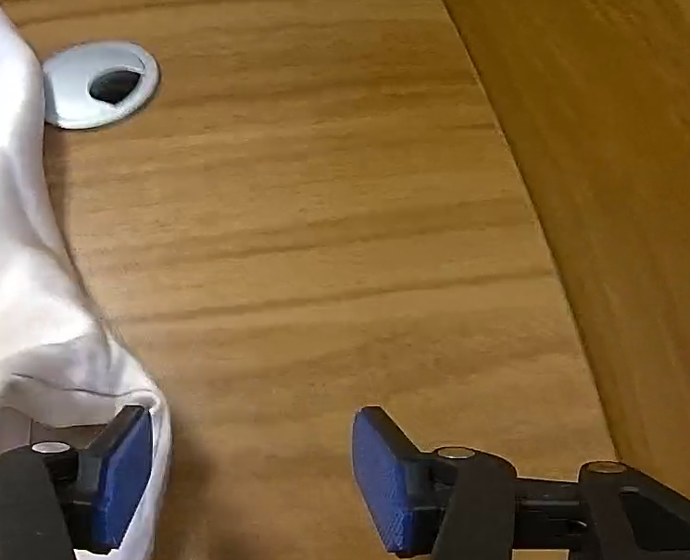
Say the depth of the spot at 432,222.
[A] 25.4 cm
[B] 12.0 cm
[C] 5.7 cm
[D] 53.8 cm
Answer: [A] 25.4 cm
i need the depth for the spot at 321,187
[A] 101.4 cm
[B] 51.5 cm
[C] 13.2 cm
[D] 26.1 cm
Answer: [D] 26.1 cm
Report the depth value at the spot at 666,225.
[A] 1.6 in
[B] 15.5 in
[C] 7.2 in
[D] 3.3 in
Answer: [C] 7.2 in
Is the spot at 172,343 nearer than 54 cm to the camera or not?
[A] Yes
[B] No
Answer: [A] Yes
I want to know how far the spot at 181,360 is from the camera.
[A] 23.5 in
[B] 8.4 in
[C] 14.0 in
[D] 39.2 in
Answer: [B] 8.4 in
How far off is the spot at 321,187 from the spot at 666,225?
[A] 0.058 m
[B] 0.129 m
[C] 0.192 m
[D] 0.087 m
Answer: [B] 0.129 m
